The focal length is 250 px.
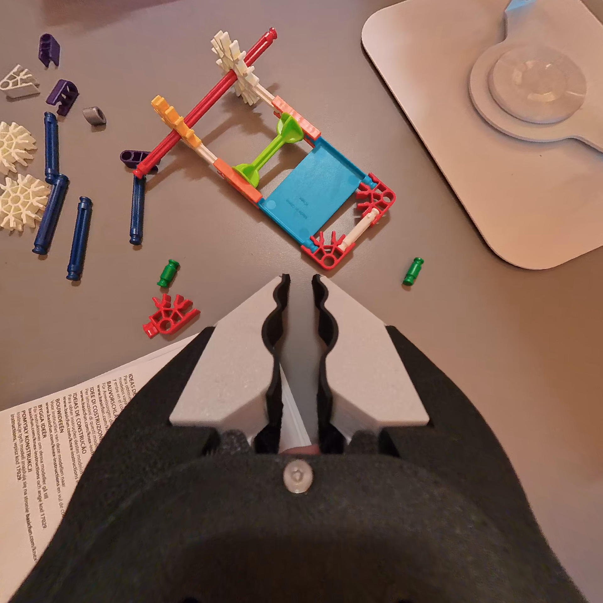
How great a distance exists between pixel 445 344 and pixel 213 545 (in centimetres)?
14.4

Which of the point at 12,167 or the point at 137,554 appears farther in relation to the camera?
the point at 12,167

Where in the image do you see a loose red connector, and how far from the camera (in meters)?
[169, 316], 0.147 meters

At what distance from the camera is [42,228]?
15.8 cm

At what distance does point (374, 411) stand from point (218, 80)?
242 mm

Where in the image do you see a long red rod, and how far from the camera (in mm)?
[208, 101], 163 mm

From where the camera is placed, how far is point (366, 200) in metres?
0.165

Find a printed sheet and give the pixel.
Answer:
(49, 440)

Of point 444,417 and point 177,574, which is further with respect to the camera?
point 444,417

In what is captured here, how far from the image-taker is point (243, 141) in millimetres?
177

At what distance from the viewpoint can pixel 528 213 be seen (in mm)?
159

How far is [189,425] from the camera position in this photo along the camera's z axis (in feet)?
0.204

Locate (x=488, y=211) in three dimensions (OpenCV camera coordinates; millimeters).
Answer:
(118, -57, 160)

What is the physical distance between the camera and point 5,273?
0.158 meters

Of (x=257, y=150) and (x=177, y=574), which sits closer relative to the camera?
(x=177, y=574)

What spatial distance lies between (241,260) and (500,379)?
16.6 centimetres

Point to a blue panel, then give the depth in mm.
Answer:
(310, 192), 160 mm

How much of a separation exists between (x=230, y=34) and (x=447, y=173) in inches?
7.78

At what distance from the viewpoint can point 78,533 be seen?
0.147ft

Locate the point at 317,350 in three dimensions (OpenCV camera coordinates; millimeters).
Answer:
(9, 28, 147)

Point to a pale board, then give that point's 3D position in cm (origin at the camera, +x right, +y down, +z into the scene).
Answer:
(456, 147), at (10.4, -10.4, 17.0)

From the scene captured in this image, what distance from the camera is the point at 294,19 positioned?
19.9cm
